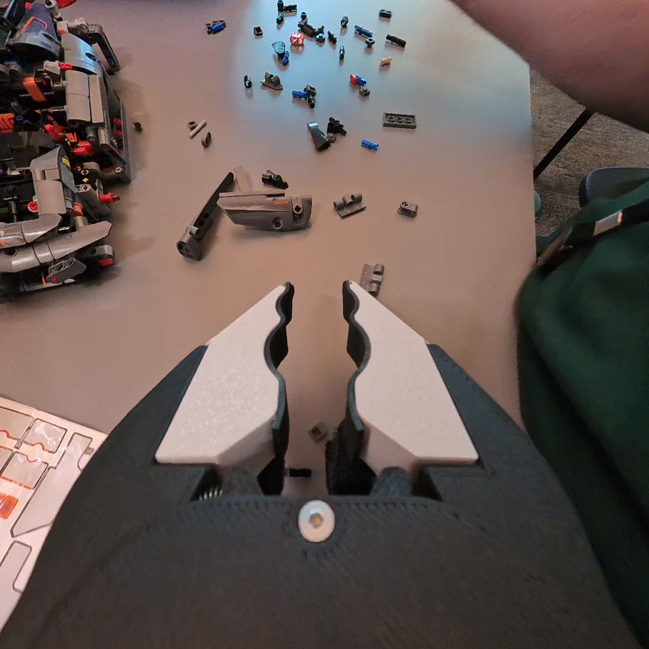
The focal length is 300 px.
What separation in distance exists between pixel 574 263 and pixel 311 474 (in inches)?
8.86

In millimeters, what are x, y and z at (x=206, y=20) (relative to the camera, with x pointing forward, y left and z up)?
(333, 138, 359)

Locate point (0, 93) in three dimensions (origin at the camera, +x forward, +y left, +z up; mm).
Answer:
(209, 240, 172)

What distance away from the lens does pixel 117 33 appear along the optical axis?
0.315 meters

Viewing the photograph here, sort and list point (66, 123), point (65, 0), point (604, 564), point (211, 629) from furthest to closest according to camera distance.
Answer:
point (65, 0) → point (66, 123) → point (604, 564) → point (211, 629)

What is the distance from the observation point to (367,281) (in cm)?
21.9

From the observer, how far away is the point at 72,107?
0.209 metres

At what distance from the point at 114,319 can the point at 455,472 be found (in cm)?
22.3

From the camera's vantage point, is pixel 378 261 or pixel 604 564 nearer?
pixel 604 564

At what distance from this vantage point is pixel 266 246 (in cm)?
22.8

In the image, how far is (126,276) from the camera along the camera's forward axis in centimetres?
21.3

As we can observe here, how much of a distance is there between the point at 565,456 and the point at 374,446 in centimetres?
16.4

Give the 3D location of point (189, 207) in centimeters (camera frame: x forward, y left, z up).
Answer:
(23.7, 11.1, 9.7)

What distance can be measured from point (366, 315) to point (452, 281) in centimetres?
14.6

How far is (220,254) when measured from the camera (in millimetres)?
224

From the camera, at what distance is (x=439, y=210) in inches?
9.82

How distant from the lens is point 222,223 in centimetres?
23.4

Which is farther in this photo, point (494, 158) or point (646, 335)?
point (494, 158)

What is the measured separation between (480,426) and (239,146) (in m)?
0.293

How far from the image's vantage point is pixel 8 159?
0.633 feet

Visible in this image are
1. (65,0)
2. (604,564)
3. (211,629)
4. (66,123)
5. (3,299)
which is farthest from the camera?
(65,0)

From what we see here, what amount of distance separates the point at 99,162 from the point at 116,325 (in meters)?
0.143

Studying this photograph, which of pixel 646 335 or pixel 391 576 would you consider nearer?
pixel 391 576
